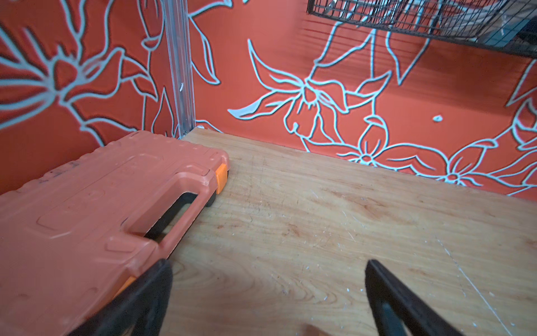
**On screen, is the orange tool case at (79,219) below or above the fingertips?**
Above

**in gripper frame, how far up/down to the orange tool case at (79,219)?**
Down: 0.046 m

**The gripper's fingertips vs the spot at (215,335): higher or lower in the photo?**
Higher

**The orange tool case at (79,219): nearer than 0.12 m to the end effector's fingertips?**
No

